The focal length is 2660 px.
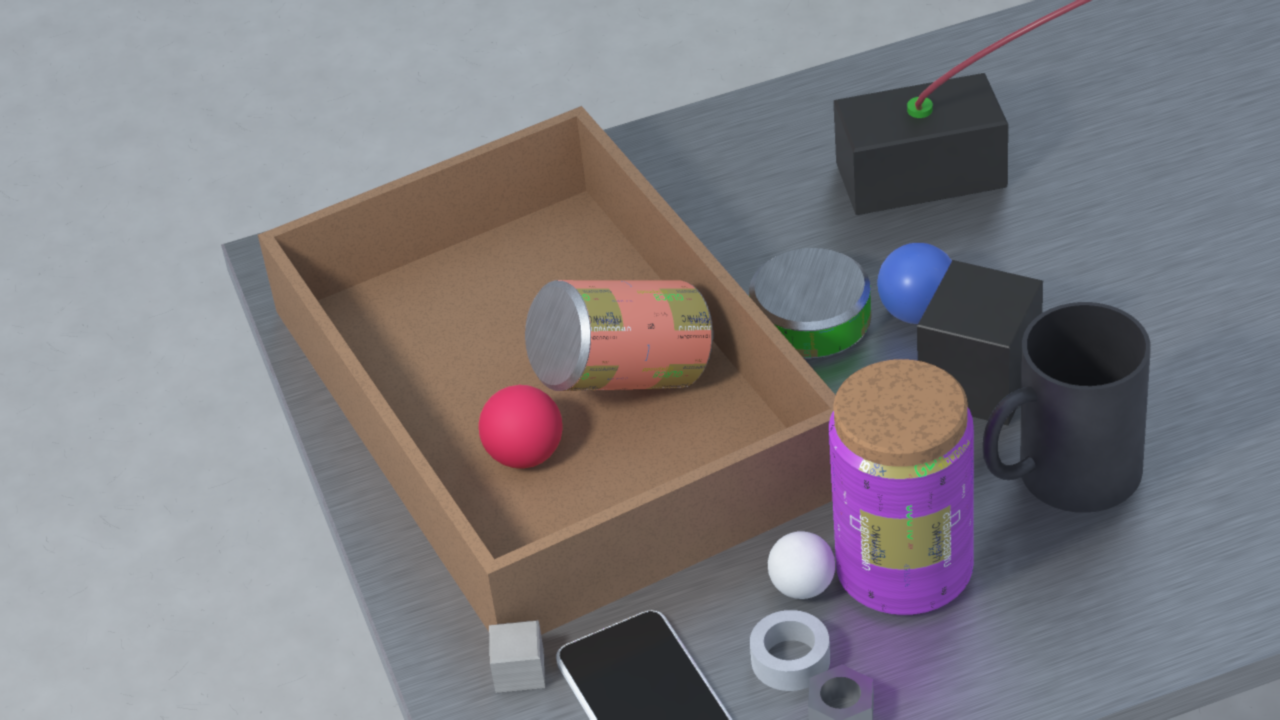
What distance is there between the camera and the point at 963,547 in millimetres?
1658

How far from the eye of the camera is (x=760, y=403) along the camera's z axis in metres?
1.826

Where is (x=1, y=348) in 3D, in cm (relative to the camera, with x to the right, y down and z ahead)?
(-68.8, -1.2, 286.5)

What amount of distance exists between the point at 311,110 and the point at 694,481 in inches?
60.85

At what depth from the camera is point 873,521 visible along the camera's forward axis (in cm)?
162.2

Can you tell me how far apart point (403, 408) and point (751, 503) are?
0.912 feet

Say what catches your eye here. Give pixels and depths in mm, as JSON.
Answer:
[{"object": "mug", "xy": [1075, 423], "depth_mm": 1677}, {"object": "can", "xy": [814, 299], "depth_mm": 1850}]

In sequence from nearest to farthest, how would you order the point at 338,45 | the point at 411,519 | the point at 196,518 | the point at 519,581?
the point at 519,581, the point at 411,519, the point at 196,518, the point at 338,45

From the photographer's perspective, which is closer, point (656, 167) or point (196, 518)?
point (656, 167)

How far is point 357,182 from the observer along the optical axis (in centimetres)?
301.6

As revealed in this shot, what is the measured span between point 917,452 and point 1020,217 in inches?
16.35

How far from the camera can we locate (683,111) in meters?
2.069

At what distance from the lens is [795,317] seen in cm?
183.8

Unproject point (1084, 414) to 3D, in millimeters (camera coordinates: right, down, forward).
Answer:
(279, 34, 1670)

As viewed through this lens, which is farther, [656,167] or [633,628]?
[656,167]

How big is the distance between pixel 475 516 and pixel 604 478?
9.0 centimetres

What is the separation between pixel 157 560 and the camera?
2619 millimetres

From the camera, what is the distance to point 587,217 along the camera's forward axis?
1983 millimetres
